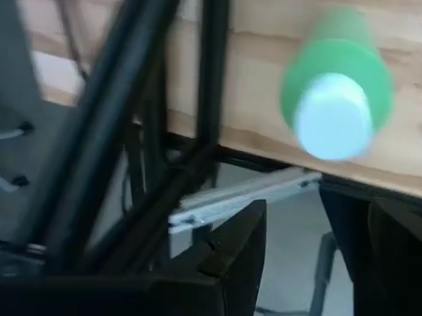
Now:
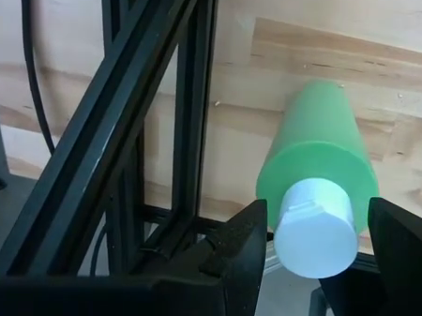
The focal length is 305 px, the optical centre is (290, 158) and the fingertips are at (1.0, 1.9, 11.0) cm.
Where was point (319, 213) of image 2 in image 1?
[338, 96]
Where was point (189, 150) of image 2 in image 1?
[211, 77]
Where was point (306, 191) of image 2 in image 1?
[327, 85]
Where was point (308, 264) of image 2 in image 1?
[324, 143]
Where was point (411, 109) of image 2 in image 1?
out of view
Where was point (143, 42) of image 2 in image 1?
out of view
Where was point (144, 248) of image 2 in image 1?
[172, 166]
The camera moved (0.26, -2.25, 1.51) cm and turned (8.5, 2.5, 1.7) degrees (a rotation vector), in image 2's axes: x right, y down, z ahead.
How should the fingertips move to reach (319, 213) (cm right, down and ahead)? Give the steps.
In image 1: (338, 96)
Lens distortion: small
Without the rotation = (338, 96) rotated by (-8.5, -2.5, -1.7) degrees = (323, 141)
Shift in y = 141 - 213 = -72 px
Pixels from centre = 141 - 158 = -17 px
Depth = (focal length · move down - pixels from centre · move ahead) / shift = (305 · (-2.25) - (-17) · 1.51) / (-72) = (-686.25 - (-25.67)) / (-72) = -660.58 / (-72) = 9.2 cm
Right of the camera = (x - centre x) · depth / focal length = (319 - 290) · 9.2 / 305 = 0.9 cm
Down from the camera = (y - centre y) · depth / focal length = (213 - 158) · 9.2 / 305 = 1.7 cm
Offset = (right, down, depth) - fingertips = (0.9, 1.7, 9.2) - (1.0, 1.9, 11.0) = (-0.1, -0.2, -1.8) cm
Between the fingers? yes
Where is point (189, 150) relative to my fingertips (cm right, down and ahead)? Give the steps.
In image 1: (211, 77)
Lens distortion: small
Without the rotation = (211, 77) rotated by (-8.5, -2.5, -1.7) degrees = (197, 126)
Shift in y = 126 - 150 = -24 px
Pixels from centre = 126 - 158 = -32 px
Depth = (focal length · move down - pixels from centre · move ahead) / shift = (305 · (-2.25) - (-32) · 1.51) / (-24) = (-686.25 - (-48.32)) / (-24) = -637.93 / (-24) = 26.6 cm
Right of the camera = (x - centre x) · depth / focal length = (189 - 290) · 26.6 / 305 = -8.8 cm
Down from the camera = (y - centre y) · depth / focal length = (150 - 158) · 26.6 / 305 = -0.7 cm
Offset = (right, down, depth) - fingertips = (-8.8, -0.7, 26.6) - (1.0, 1.9, 11.0) = (-9.8, -2.6, 15.6) cm
Between the fingers? no
